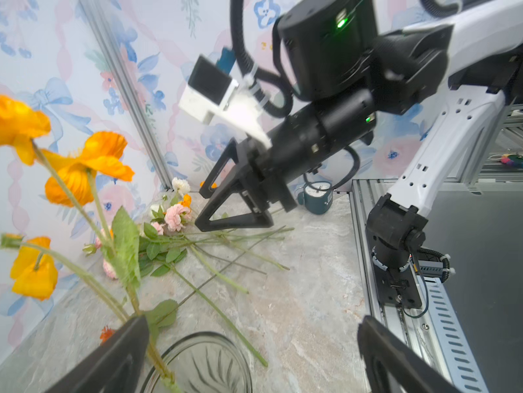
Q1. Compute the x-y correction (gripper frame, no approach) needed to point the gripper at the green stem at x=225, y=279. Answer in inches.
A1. 2.4 inches to the left; 11.1 inches down

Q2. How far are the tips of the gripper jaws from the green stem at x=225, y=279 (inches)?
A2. about 16.4 inches

